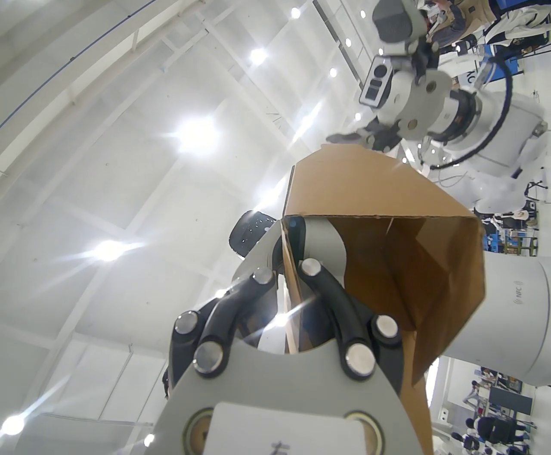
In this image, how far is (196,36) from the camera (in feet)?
10.911

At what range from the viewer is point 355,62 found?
4.864 m

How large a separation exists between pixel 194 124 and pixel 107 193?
6.033ft

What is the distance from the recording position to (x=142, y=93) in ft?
10.307

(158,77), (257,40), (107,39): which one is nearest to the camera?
(107,39)

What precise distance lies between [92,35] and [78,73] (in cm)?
60.4

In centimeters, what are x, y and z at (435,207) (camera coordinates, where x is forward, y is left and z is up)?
(9.0, -6.7, 0.5)

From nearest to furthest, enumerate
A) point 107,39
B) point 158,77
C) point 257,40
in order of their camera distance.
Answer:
1. point 107,39
2. point 158,77
3. point 257,40

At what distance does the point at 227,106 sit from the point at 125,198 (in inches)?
95.10

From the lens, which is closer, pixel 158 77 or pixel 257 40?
pixel 158 77

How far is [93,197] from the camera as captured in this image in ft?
10.018

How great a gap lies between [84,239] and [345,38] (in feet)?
21.747

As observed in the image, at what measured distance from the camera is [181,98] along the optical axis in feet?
11.232

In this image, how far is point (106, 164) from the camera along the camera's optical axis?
10.084 feet

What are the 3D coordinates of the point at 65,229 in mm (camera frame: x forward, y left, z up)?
(2905, 3352, -134)

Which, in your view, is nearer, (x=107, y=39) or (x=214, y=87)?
(x=107, y=39)

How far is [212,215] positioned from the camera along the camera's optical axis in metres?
3.953

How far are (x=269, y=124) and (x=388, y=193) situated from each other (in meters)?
4.482

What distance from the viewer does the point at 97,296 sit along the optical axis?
10.875 ft

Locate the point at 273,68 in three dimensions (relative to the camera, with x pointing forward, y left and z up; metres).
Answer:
(4.017, 0.170, 3.025)

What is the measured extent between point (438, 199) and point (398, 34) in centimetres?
17.7

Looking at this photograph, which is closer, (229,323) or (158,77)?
(229,323)

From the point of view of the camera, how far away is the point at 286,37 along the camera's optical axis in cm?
401.9
